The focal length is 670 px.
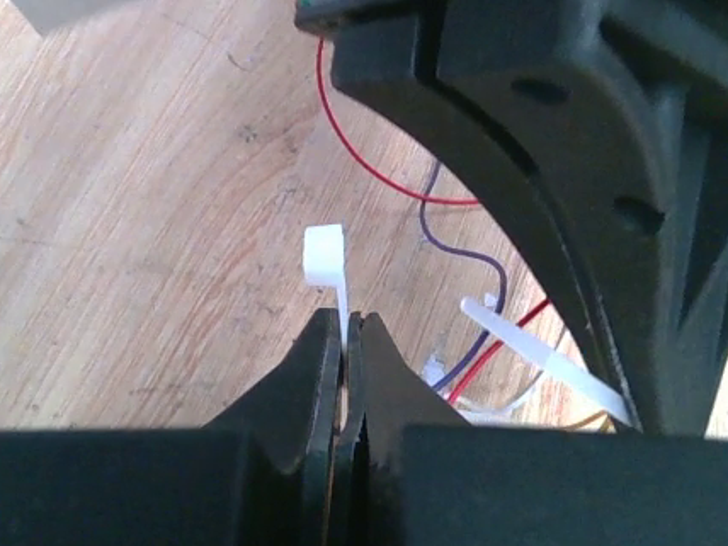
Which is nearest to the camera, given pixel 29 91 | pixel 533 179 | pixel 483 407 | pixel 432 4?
pixel 432 4

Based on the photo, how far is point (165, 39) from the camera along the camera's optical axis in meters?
0.314

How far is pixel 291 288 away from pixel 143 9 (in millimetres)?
175

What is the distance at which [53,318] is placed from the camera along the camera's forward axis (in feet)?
0.834

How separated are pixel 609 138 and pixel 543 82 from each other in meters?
0.015

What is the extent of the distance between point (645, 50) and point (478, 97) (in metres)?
0.022

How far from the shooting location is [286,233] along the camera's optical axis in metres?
0.263

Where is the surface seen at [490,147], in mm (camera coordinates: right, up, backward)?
(21, 21, -112)

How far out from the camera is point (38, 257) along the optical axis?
10.49 inches

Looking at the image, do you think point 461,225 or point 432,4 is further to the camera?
point 461,225

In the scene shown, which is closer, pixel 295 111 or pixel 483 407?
pixel 483 407

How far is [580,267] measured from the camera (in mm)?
127

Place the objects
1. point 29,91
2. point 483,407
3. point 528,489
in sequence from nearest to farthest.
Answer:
point 528,489, point 483,407, point 29,91

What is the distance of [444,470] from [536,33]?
6.4 centimetres

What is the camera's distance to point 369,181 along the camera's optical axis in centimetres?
27.1

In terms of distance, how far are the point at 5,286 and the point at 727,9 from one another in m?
0.259

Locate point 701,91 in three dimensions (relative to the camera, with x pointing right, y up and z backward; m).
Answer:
(0.053, 0.029, -0.106)

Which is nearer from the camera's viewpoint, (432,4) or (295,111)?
(432,4)

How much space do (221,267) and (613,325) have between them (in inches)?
6.49

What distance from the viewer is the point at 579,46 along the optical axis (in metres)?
0.079

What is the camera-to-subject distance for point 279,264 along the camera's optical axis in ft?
0.844

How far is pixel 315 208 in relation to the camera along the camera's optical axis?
0.267 m

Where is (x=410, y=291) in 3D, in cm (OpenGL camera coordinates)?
(1.7, -0.7, -24.9)
